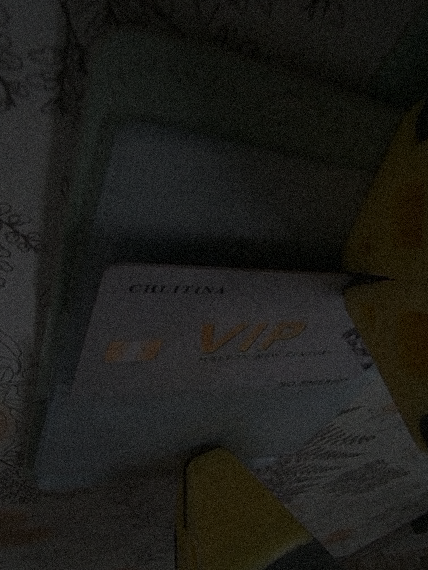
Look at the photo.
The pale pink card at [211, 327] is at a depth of 9.3 centimeters.
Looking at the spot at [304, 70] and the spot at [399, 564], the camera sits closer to the spot at [304, 70].
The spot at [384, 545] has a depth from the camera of 54.1 centimeters.
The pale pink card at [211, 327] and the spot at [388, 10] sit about 6.2 centimeters from each other.
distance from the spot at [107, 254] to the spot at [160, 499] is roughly 18.8 centimeters
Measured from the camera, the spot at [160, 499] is 22.6 centimeters away.
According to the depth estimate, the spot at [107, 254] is 7.9 centimeters from the camera.
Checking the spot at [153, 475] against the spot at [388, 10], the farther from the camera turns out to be the spot at [153, 475].
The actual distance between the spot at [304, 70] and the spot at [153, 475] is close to 14.6 centimeters.
